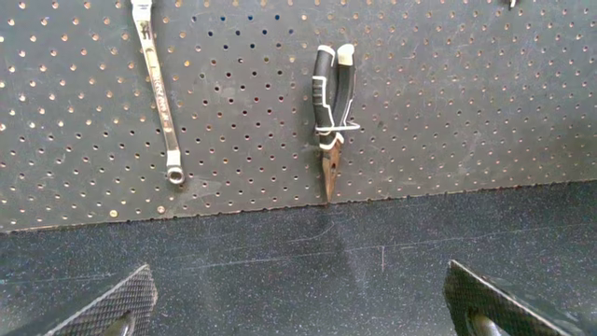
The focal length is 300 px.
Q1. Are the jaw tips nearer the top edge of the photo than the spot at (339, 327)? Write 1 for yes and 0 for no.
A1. 1

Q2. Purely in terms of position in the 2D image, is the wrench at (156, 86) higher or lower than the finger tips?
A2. higher

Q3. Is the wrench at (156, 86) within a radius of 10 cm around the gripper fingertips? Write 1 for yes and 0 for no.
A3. 0

